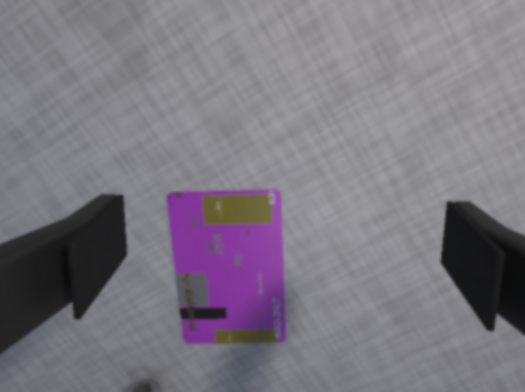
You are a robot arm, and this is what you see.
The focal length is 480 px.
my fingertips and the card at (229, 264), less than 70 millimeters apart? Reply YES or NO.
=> NO
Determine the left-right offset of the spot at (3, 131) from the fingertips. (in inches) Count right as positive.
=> -5.0
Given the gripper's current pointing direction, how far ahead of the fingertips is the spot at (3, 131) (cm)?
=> 7.7
